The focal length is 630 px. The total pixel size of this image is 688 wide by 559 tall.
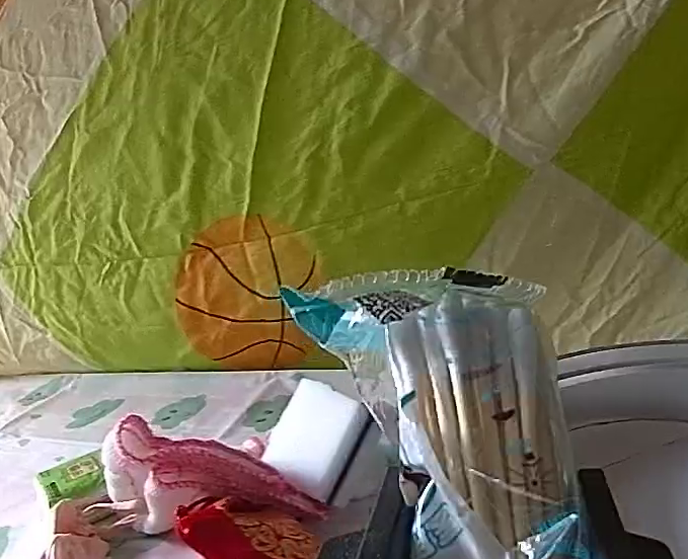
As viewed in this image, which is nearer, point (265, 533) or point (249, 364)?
point (265, 533)

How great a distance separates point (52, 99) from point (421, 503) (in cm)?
57.9

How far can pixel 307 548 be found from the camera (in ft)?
0.842

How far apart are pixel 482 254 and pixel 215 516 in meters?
0.323

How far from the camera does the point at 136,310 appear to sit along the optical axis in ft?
1.887

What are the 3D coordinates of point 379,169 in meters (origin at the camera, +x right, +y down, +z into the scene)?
(0.026, -0.085, 0.479)

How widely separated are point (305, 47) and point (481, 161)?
16.7 centimetres

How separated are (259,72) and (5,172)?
12.08 inches

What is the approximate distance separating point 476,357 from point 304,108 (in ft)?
1.345

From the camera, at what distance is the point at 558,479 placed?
0.095 metres

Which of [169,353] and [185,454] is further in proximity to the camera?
[169,353]

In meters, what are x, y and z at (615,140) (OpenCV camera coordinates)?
(0.203, -0.111, 0.437)

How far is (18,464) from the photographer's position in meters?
0.447

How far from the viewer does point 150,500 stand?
1.006 feet

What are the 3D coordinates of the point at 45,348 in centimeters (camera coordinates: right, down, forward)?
(-33.6, 6.8, 63.2)

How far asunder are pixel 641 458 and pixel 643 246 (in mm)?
207

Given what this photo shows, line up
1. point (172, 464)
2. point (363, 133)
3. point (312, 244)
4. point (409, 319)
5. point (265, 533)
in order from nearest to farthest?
point (409, 319), point (265, 533), point (172, 464), point (363, 133), point (312, 244)

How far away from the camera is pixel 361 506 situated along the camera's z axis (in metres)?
0.328

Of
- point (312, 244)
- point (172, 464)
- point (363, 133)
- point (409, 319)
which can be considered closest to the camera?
point (409, 319)

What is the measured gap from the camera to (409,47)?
1.471ft

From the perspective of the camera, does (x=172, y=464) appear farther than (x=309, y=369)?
No

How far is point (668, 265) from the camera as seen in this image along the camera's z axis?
45.7cm

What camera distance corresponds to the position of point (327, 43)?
46.4 cm
